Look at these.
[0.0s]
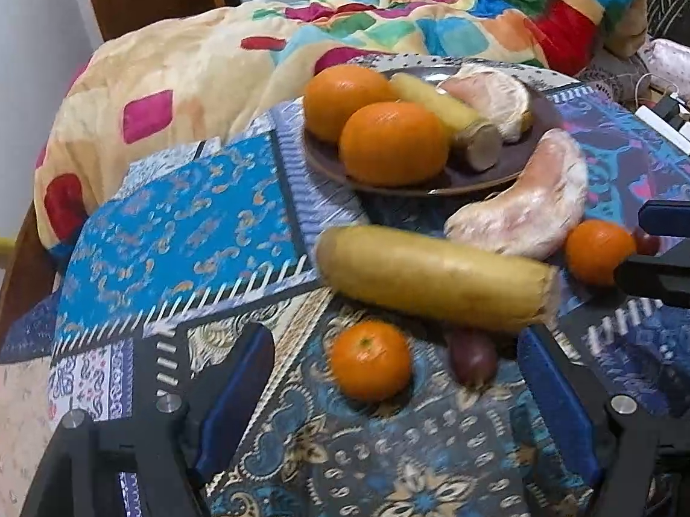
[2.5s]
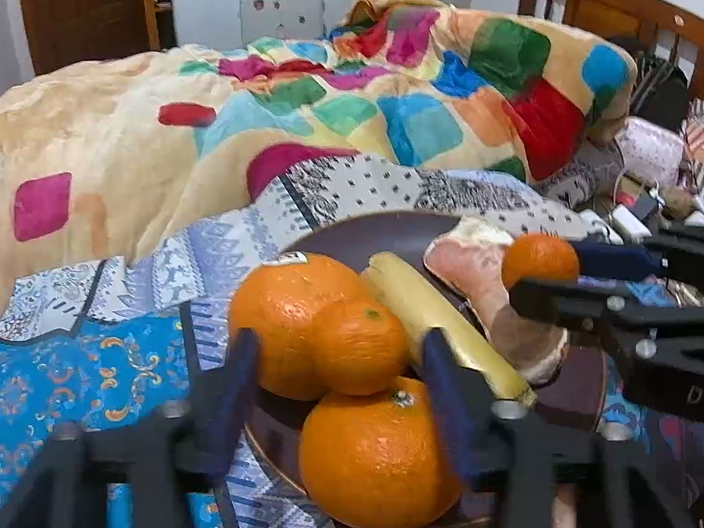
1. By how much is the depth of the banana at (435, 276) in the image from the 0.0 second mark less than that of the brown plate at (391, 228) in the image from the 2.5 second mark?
0.098 m
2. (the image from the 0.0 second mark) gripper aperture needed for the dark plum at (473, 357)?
approx. 0.020 m
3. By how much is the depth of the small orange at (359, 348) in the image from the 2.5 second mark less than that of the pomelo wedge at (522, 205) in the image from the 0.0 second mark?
0.074 m
